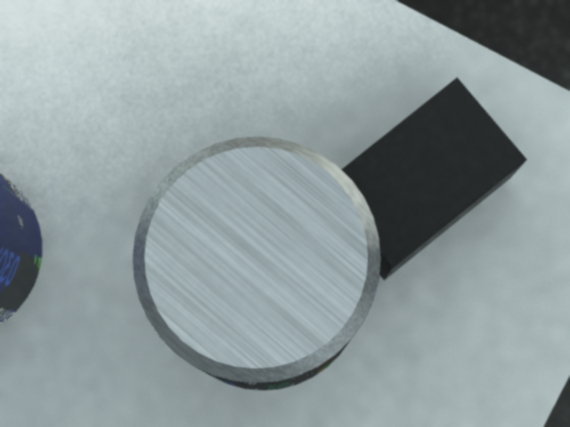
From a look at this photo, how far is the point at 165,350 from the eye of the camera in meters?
0.506

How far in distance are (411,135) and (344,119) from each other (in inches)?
1.88

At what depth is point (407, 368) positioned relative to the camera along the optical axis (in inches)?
19.85

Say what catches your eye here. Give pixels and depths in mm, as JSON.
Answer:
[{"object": "box", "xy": [432, 172], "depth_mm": 475}]

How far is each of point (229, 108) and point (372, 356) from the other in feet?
0.358

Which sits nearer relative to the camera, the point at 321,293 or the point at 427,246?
the point at 321,293

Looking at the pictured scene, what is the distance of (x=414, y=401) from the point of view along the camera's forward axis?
1.648ft

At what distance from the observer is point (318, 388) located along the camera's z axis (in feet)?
1.651

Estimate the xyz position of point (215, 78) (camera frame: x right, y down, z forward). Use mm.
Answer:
(-27, -52, 521)

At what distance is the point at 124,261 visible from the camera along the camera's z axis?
51.1 cm

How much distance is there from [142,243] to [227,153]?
0.121ft

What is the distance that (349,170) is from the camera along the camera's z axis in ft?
1.559

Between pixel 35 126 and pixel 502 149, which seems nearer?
pixel 502 149

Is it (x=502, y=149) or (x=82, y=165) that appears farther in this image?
(x=82, y=165)

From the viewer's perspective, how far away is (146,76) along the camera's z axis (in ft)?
1.711

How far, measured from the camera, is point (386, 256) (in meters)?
0.471

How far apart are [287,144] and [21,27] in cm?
16.4

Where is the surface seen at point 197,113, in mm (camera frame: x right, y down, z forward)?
(-34, -38, 519)
